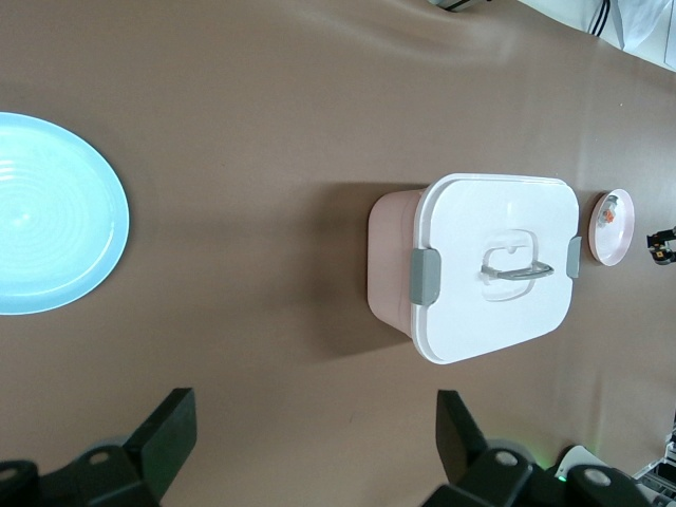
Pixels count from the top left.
Give me the side offset to the blue plate @ (x=42, y=233), measured from the fingertips. Answer: Left: 28.1 centimeters
can u tell if the white box @ (x=496, y=217) is left or right of gripper Answer: Right
how far do the fingers have to go forward to get to the white box @ (x=496, y=217) Answer: Approximately 37.3 centimeters
